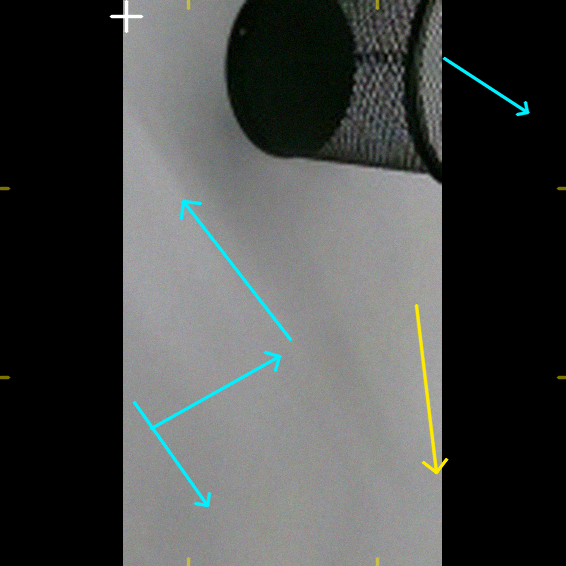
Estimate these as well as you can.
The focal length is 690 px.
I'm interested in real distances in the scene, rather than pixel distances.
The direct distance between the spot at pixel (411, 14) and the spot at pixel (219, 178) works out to 113 millimeters.
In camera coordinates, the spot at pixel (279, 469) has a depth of 383 millimeters.
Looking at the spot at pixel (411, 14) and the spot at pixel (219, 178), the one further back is the spot at pixel (219, 178).
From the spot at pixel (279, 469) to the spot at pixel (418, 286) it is 148 millimeters.
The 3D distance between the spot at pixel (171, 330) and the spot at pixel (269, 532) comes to 151 millimeters.
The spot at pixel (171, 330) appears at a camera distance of 305 millimeters.
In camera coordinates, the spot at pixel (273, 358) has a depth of 359 millimeters.
